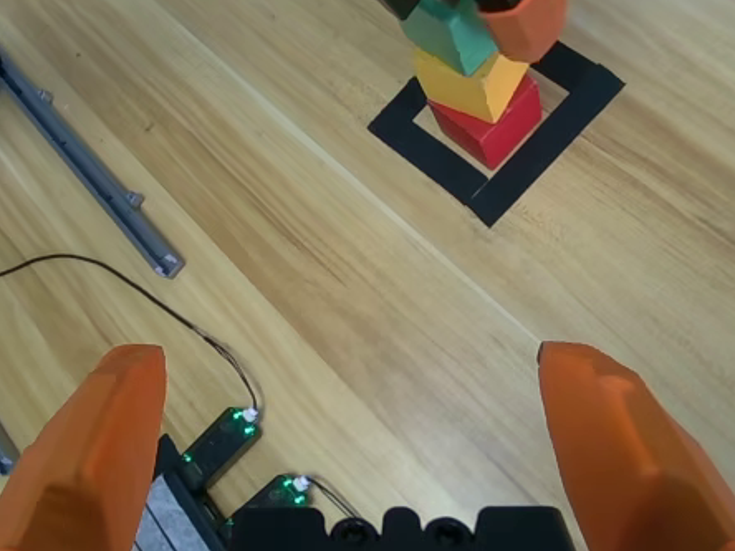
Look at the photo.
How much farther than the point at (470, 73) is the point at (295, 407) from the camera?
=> Approx. 8.3 cm.
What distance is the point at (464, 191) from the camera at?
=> Approx. 37.6 cm.
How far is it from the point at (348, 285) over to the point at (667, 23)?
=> Approx. 21.9 cm.
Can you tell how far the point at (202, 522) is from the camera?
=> Approx. 36.3 cm.
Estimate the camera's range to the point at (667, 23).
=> Approx. 36.0 cm.
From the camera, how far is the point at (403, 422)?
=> Approx. 35.7 cm.
